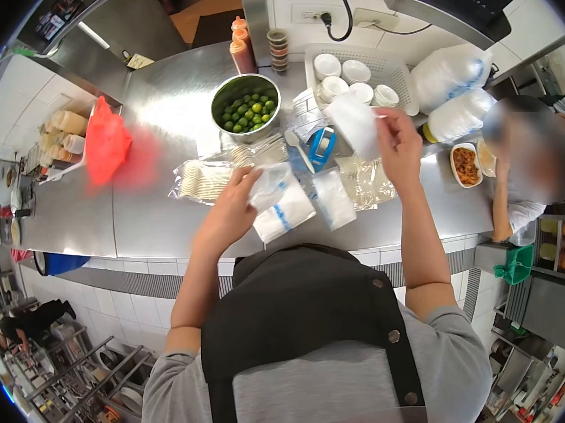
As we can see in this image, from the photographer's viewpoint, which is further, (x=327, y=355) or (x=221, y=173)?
(x=221, y=173)

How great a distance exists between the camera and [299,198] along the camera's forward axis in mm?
564

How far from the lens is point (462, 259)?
4.742ft

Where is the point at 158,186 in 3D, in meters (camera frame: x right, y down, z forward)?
(-0.375, -0.079, 0.579)

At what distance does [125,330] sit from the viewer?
1.483m

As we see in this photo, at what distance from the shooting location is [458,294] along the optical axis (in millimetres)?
1443

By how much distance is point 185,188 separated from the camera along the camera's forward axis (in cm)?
57.1

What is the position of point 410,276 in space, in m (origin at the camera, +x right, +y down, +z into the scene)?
(0.253, 0.129, 0.364)

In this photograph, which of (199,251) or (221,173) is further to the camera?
(221,173)

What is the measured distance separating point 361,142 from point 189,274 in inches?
14.43

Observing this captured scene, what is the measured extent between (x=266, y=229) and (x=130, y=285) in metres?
1.677

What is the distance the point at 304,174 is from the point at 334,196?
96mm

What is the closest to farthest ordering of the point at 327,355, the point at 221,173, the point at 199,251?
the point at 327,355 < the point at 199,251 < the point at 221,173

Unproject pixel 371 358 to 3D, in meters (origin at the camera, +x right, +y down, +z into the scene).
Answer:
(0.089, 0.150, 0.170)

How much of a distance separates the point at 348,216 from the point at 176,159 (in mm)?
517

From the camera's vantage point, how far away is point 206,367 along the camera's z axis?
0.584 ft

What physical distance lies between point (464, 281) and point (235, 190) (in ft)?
7.306

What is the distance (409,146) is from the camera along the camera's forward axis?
267mm

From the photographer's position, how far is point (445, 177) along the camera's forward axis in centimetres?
57.7

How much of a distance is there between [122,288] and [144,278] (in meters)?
0.349

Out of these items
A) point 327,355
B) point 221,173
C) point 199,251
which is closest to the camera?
point 327,355

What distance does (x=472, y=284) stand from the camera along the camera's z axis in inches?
55.67
